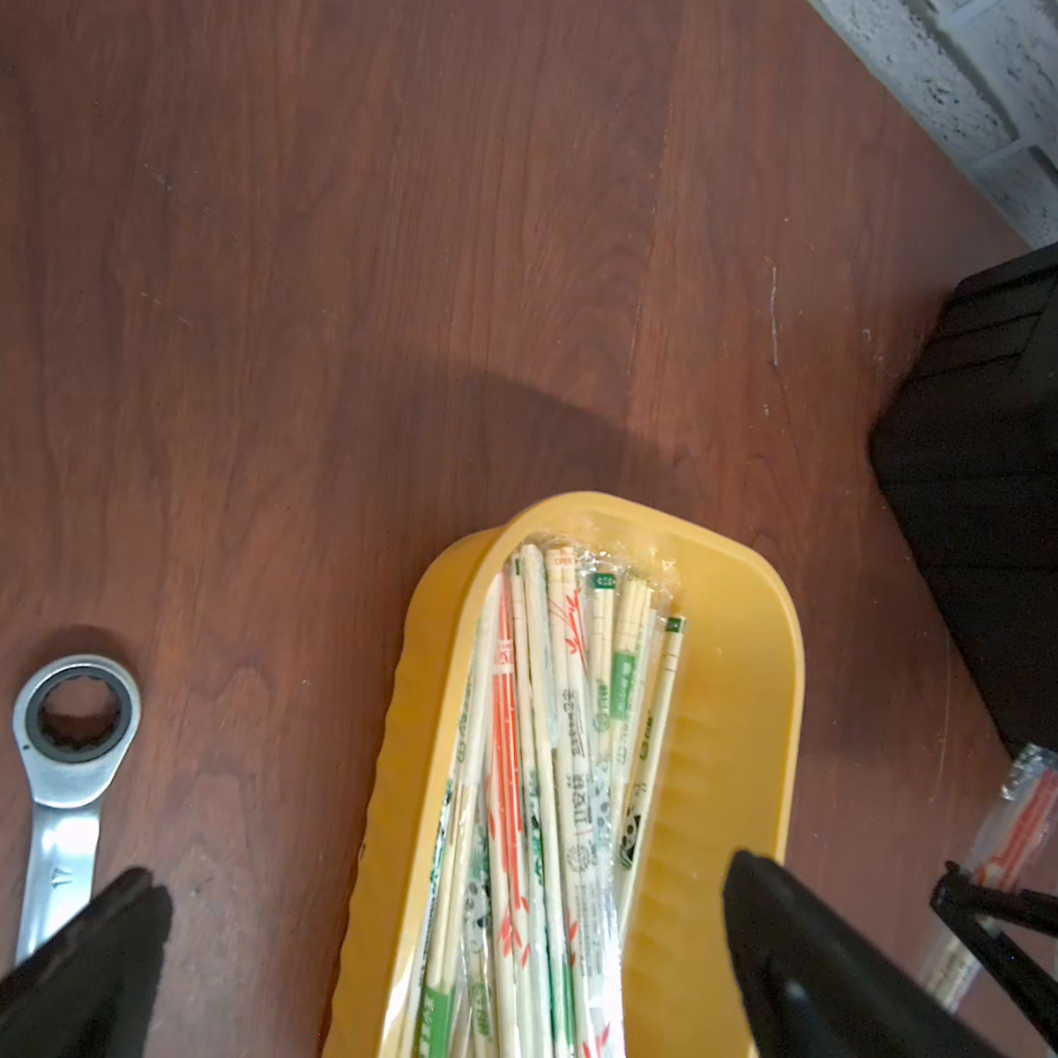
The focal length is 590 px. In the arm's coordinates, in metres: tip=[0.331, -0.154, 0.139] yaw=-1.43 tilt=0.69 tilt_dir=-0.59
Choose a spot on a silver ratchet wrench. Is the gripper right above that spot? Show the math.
Silver ratchet wrench: at (70, 769)
Going straight down, the gripper lands at: (282, 700)
Error right in the picture ≈ -0.061 m
Error up in the picture ≈ -0.009 m
Picture right, in the arm's axes = (cos(yaw), sin(yaw)) = (cos(-1.43), sin(-1.43)) = (0.140, -0.990)
Picture up, in the arm's axes = (-sin(yaw), cos(yaw)) = (0.990, 0.140)
Move = error right × picture right + error up × picture up = -0.061 × (0.140, -0.990) + (-0.009) × (0.990, 0.140) = (-0.017, 0.059) m
New position = tip + move = (0.331, -0.154) + (-0.017, 0.059) = (0.314, -0.095) m
Distance to move = √((-0.017)² + 0.059²) = 0.061 m
Lined up (within 0.02 m)? 0.061 ≥ 0.02, so no
